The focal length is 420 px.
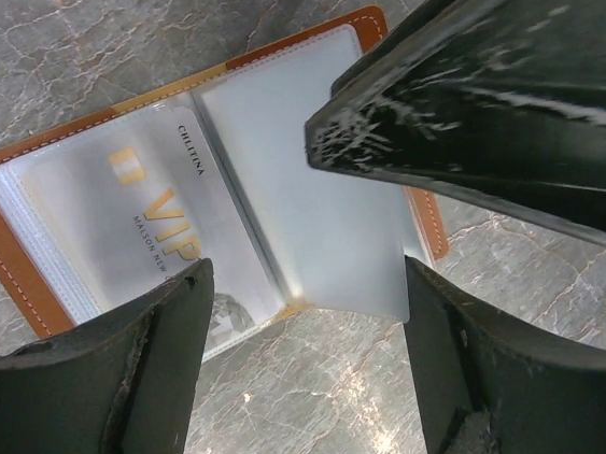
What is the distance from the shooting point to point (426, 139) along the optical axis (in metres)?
0.089

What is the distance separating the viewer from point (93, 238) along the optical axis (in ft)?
0.479

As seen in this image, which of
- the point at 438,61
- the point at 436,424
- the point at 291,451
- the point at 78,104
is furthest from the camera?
the point at 291,451

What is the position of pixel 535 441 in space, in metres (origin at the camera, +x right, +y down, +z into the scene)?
(0.035, 0.033, 0.063)

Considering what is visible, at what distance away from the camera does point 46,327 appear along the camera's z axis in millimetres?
154

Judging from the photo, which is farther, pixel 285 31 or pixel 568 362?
pixel 285 31

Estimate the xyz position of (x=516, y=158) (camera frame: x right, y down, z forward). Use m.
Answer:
(0.044, -0.014, 0.085)

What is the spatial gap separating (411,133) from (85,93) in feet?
0.377

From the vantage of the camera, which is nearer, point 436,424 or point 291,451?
point 436,424

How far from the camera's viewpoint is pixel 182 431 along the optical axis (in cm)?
11.5

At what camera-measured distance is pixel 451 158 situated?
0.090 m

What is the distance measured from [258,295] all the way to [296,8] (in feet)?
0.374

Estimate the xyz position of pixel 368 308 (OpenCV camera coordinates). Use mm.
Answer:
(26, 32, 167)

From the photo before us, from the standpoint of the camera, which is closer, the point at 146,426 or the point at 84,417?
the point at 84,417

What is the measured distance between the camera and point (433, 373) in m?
0.110

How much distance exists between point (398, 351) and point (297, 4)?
6.55 inches

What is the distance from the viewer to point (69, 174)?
0.139 metres

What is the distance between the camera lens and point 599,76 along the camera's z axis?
0.072m

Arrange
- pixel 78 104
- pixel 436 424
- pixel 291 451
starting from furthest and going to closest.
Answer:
pixel 291 451 → pixel 78 104 → pixel 436 424

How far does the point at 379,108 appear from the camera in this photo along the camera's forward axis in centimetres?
8.8

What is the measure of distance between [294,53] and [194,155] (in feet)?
0.167

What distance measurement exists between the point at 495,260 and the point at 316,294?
4.40 inches

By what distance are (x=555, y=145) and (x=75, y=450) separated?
10.0cm
